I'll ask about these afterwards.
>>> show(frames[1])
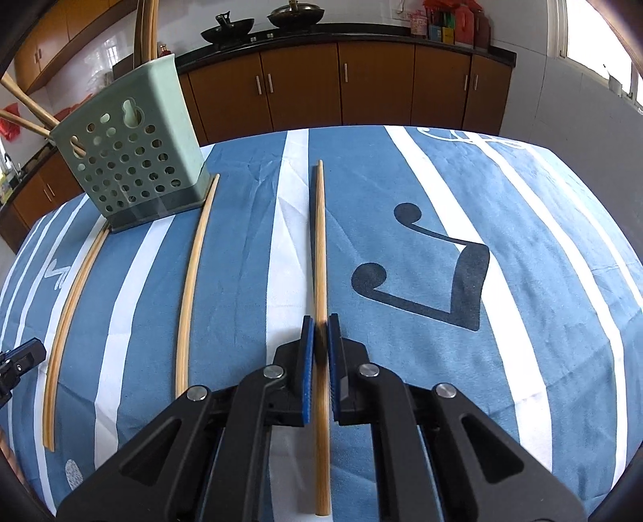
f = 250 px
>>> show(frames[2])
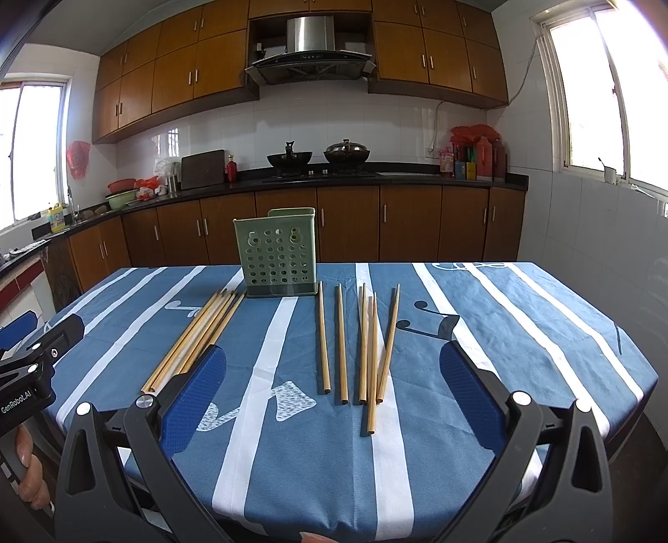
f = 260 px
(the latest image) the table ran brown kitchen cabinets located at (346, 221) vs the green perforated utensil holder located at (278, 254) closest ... The green perforated utensil holder.
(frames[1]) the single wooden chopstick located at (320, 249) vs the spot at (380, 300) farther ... The single wooden chopstick located at (320, 249).
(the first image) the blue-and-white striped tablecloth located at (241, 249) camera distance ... 17cm.
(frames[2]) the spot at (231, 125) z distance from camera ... 173cm.
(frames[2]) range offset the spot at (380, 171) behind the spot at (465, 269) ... 139cm.
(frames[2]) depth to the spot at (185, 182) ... 179cm.
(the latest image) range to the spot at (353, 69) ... 141cm.
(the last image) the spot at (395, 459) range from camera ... 17cm.
